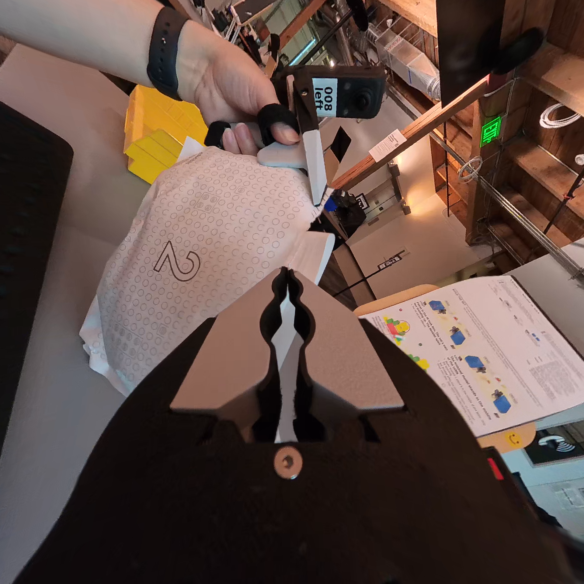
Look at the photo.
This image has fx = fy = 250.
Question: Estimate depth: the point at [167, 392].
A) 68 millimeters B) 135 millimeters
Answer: A) 68 millimeters

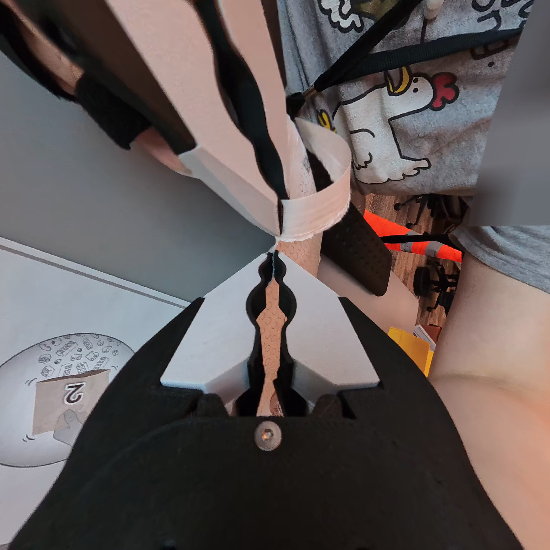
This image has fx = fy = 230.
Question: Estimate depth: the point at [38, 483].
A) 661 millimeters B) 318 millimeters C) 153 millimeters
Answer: C) 153 millimeters

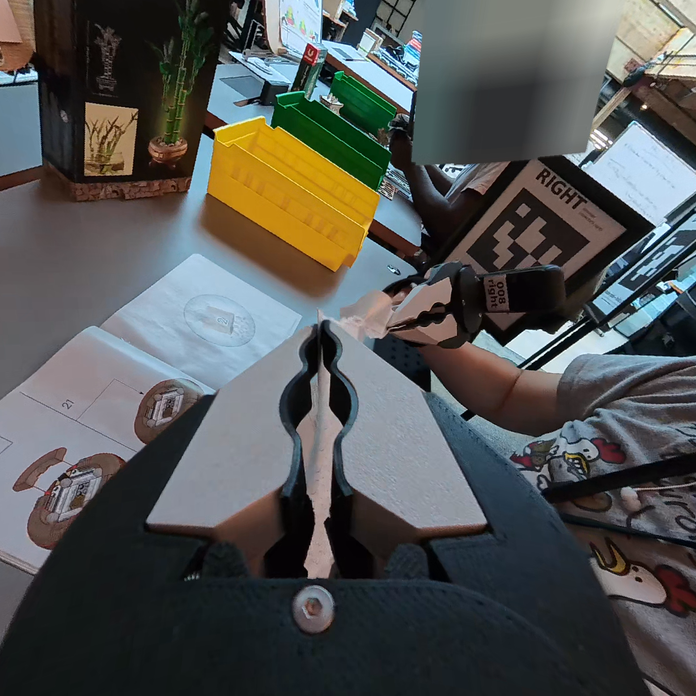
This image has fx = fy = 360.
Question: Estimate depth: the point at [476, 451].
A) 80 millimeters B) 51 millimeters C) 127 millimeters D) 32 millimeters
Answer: A) 80 millimeters

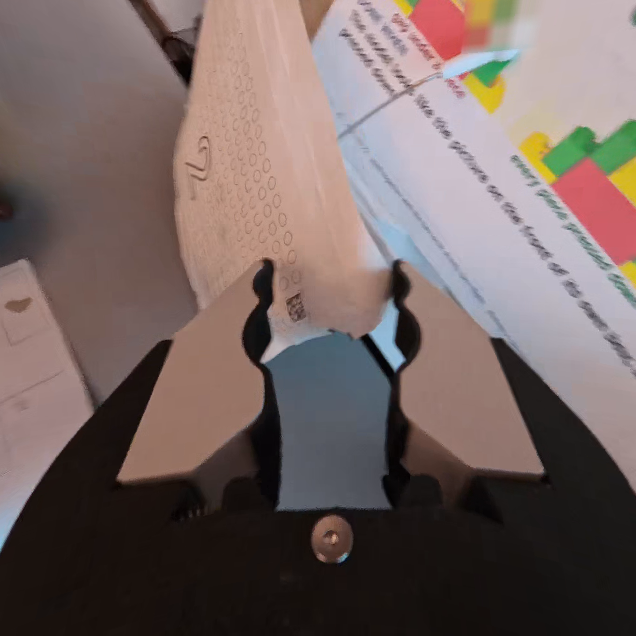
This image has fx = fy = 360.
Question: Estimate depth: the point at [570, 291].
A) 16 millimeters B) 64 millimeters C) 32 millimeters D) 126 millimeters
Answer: D) 126 millimeters

